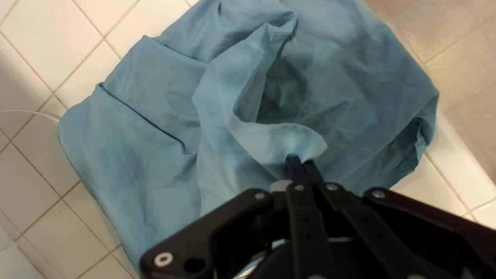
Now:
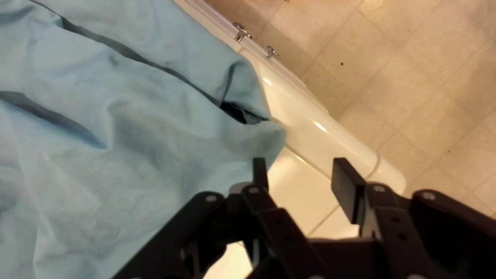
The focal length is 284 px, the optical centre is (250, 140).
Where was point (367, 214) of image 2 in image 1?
on the gripper
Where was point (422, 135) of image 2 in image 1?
hidden
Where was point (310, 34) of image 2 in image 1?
hidden
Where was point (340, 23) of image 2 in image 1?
hidden
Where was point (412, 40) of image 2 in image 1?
[468, 105]
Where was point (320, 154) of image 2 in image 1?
[458, 176]
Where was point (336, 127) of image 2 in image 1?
[475, 159]
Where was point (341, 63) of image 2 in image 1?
hidden
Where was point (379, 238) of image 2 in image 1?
on the gripper
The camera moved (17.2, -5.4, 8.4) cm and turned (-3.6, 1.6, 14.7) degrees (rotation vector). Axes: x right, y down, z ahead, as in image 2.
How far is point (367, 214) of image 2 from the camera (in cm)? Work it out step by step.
Same point in image 1: it moves with the camera, so can't triangulate
Depth by eye ≈ 11.4 cm
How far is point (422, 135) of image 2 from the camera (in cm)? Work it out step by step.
Same point in image 1: hidden, so can't triangulate
Depth by eye ≈ 134.8 cm
